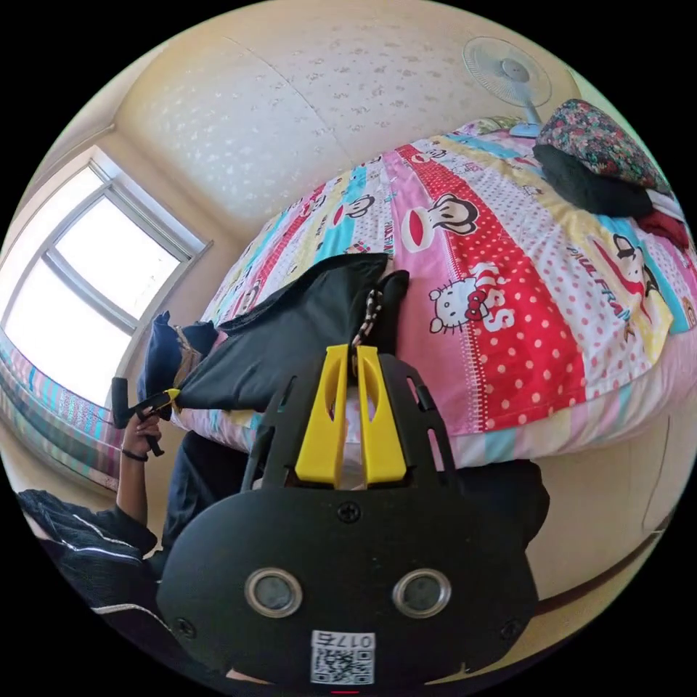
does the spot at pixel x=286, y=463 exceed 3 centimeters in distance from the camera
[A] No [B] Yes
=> [B]
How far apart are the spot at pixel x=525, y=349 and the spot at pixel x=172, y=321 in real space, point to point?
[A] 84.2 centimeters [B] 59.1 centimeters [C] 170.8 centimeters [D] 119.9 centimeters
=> [C]
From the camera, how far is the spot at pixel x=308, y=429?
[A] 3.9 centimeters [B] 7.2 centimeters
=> [B]
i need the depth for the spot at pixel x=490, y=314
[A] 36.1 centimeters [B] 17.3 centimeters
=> [B]
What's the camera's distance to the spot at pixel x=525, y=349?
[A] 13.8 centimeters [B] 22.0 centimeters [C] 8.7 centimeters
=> [A]
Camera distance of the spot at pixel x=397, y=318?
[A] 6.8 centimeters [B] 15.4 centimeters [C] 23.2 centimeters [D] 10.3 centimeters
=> [C]
